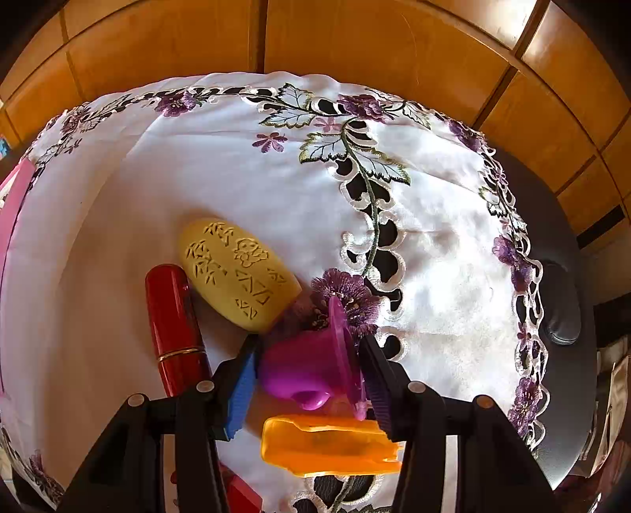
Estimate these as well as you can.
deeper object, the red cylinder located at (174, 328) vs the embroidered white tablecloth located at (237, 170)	the embroidered white tablecloth
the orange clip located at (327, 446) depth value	10.5 cm
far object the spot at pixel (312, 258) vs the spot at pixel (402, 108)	the spot at pixel (402, 108)
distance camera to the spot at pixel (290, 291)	11.7 cm
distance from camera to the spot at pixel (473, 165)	21.7 cm
